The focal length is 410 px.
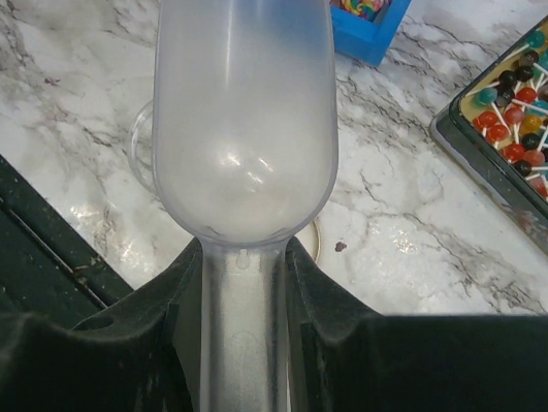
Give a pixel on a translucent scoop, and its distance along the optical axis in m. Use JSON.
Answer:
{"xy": [244, 108], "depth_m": 0.116}

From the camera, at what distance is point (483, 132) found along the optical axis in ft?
1.079

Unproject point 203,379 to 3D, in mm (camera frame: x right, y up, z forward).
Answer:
(-19, -47, 110)

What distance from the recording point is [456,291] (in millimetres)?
324

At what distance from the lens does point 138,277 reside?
0.330 m

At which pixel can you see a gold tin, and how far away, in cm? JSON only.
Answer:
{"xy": [501, 191], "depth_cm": 31.1}

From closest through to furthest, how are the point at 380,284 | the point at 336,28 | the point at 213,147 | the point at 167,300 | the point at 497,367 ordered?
1. the point at 497,367
2. the point at 167,300
3. the point at 213,147
4. the point at 336,28
5. the point at 380,284

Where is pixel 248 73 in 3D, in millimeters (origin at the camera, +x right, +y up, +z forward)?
(-8, 38, 116)

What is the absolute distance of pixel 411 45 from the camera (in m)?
0.350

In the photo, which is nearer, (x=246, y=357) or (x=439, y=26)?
(x=246, y=357)

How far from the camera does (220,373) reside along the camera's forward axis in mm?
119

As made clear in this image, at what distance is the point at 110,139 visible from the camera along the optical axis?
0.344 m

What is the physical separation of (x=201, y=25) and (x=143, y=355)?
0.098m

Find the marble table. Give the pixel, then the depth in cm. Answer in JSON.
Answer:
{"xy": [58, 57], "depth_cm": 35.4}

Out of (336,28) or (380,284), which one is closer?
(336,28)

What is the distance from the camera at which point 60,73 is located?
0.352m

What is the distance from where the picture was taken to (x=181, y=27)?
0.124 metres

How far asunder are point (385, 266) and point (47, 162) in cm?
29.8

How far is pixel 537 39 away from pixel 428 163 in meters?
0.137

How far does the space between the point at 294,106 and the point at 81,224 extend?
278 mm
